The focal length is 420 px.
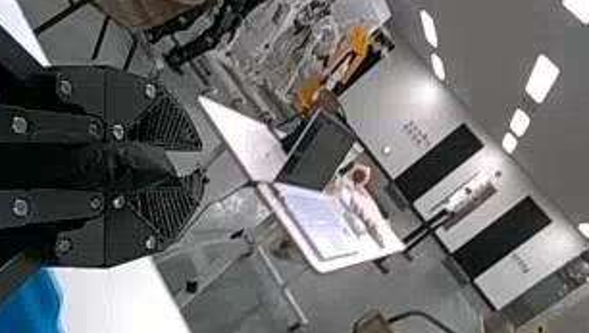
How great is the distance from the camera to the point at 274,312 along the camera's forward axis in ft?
7.060

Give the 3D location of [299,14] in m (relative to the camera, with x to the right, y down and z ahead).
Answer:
(0.058, -1.527, 4.187)

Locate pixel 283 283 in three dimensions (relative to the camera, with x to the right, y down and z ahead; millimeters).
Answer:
(-49, 617, 2210)

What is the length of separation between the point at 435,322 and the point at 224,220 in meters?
1.249

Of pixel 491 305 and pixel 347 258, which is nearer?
pixel 347 258

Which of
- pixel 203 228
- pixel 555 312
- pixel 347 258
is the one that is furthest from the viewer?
pixel 555 312

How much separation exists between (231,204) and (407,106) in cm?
767.9

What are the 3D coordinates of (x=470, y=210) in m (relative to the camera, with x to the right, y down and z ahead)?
(4.099, 1.031, 9.371)

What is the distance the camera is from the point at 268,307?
2146 mm

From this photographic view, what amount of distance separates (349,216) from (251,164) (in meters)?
0.534

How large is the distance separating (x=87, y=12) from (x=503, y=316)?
991.8 cm

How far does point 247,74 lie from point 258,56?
359 millimetres

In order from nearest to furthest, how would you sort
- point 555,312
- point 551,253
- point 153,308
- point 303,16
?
point 153,308 → point 303,16 → point 555,312 → point 551,253

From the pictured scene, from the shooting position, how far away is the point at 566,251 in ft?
28.959

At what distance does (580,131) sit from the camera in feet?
15.899

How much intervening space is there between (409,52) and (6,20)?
31.798ft

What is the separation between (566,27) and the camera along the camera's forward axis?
348.5 cm

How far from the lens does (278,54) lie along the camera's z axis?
548.6 cm

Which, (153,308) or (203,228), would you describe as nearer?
(153,308)

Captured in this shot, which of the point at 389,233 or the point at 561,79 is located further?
the point at 561,79

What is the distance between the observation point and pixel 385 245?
1.688 m

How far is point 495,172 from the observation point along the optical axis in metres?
9.162

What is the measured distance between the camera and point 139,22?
2041mm
